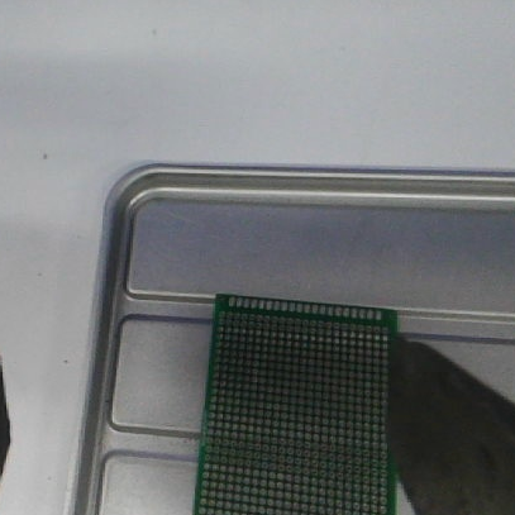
Question: If I want the fingers aimed exactly at the green perforated circuit board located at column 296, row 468, how do I shift them without going forward, in metres? Roughly is fine.
Answer: Needs 0.03 metres right and 0.07 metres down to point at the green perforated circuit board.

Question: What's the spacing between the jaw tips and the shallow grey metal tray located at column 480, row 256, in metres? Roughly is fine.
Answer: Around 0.14 metres to the shallow grey metal tray.

Question: what is distance of the green perforated circuit board to the camera
I need it in metres. Roughly is fine.
Answer: Estimated at 0.20 metres.

